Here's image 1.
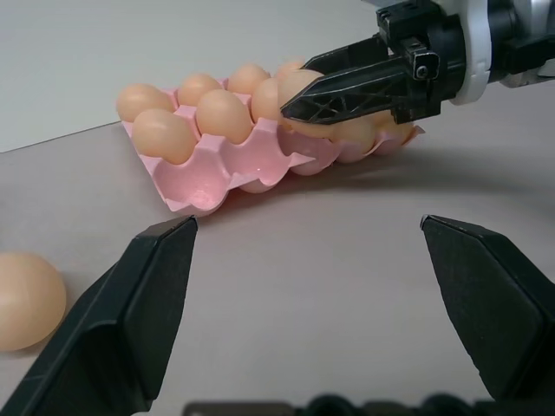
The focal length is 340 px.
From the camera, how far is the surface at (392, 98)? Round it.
21 cm.

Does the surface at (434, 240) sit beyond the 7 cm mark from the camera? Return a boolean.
True

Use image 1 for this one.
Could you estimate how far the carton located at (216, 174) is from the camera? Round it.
24 cm.

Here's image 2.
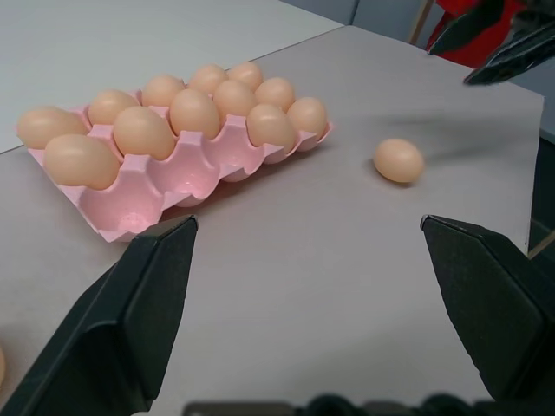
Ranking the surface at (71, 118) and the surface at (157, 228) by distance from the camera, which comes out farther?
The surface at (71, 118).

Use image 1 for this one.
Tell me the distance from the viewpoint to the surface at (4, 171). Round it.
25 cm.

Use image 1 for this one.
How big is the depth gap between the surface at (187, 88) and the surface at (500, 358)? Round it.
21 cm.

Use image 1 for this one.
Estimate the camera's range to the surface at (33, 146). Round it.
28 cm.

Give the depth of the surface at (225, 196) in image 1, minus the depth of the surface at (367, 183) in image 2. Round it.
-8 cm.

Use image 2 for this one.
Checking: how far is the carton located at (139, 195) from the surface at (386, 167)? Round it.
21 cm.

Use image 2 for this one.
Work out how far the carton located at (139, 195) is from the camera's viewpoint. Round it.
23 cm.

